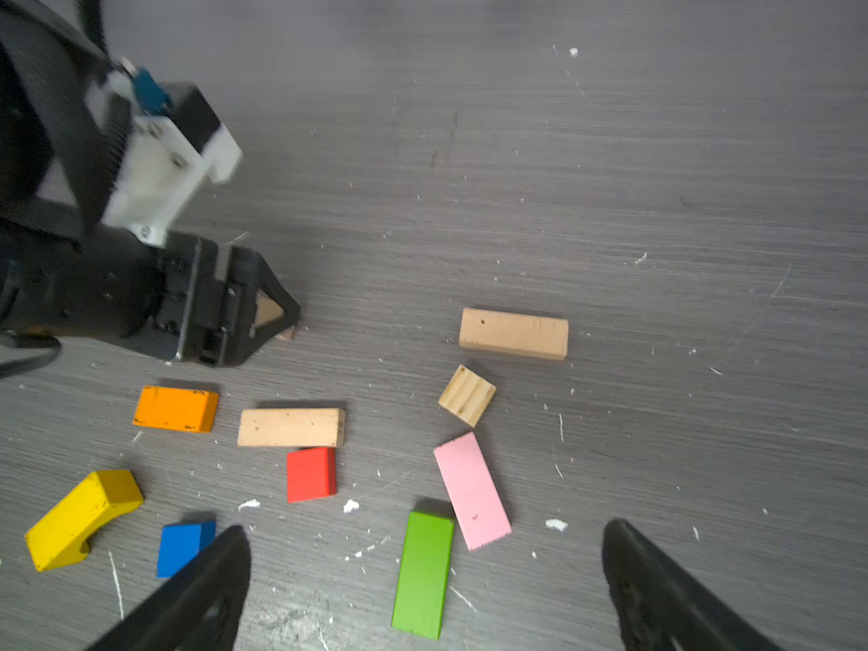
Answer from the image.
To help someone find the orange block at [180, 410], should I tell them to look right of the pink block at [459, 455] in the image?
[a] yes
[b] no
b
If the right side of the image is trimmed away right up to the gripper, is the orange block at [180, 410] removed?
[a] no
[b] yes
a
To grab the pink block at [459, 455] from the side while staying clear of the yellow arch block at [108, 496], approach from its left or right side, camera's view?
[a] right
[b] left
a
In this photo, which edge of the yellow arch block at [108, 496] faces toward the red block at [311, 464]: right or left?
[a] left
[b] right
b
